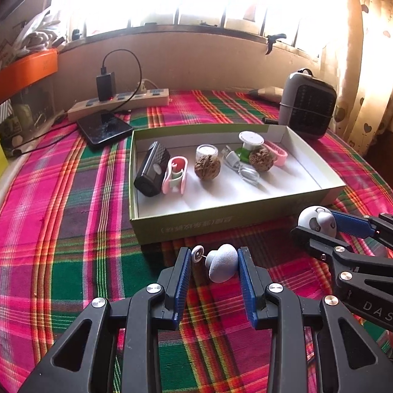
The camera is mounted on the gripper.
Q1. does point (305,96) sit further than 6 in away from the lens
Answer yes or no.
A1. Yes

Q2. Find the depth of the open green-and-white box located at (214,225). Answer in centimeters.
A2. 15.5 cm

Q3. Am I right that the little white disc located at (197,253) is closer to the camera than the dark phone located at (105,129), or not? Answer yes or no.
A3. Yes

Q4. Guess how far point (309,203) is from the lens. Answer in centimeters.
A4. 17.6 cm

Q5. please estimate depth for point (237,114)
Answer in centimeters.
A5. 37.6 cm

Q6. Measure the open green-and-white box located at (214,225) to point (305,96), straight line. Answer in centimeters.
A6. 29.9 cm

